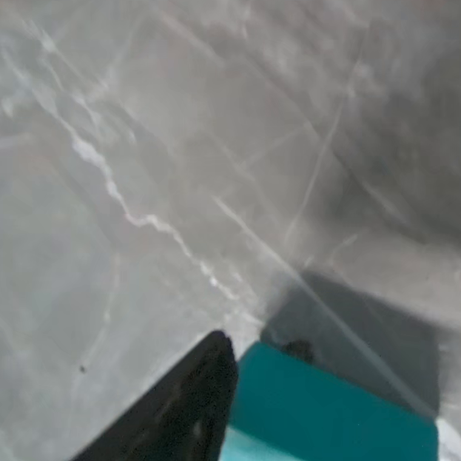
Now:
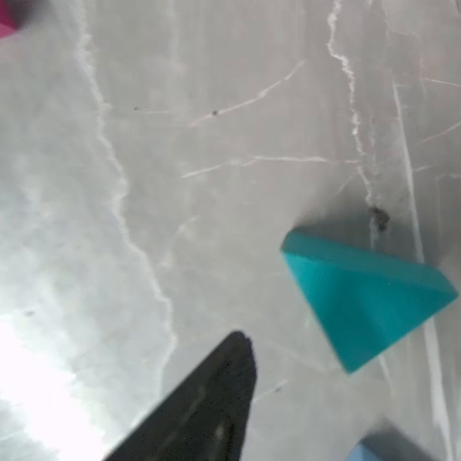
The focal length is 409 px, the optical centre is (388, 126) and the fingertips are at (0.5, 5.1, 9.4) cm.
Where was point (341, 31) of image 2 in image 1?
[129, 192]
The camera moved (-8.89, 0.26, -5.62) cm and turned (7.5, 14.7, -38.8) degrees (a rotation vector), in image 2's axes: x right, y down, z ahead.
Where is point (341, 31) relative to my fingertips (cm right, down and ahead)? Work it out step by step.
Same point in image 1: (129, 192)
Lens distortion: small
Corrected for the turn = (129, 192) rotated by (-7.5, -14.7, 38.8) degrees = (-42, 4)
Shift in x = -42 - 341 = -383 px
Pixels from centre = -42 - 388 = -430 px
Depth = (focal length × move right - pixels from centre × move ahead) / shift = (409 × (-8.89) - (-430) × (-5.62)) / (-383) = (-3636.01 - 2416.6) / (-383) = -6052.61 / (-383) = 15.8 cm
Right of the camera ≈ -1.8 cm
Down from the camera ≈ -3.4 cm
Offset = (right, down, depth) - fingertips = (-1.8, -3.4, 15.8) - (0.5, 5.1, 9.4) = (-2.3, -8.5, 6.4) cm
Between the fingers? no
